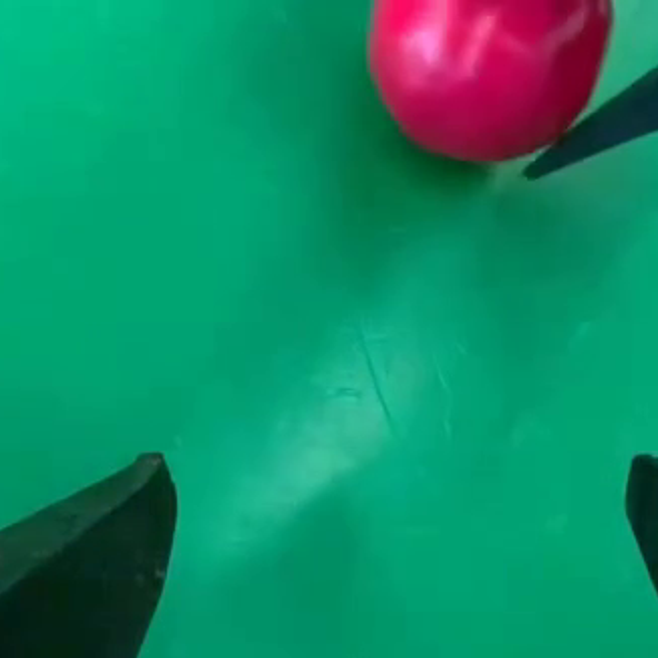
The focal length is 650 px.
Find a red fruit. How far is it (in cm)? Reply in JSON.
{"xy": [483, 63], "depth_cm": 16.6}
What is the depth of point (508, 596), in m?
0.197
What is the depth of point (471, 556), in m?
0.196
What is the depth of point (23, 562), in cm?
6.8
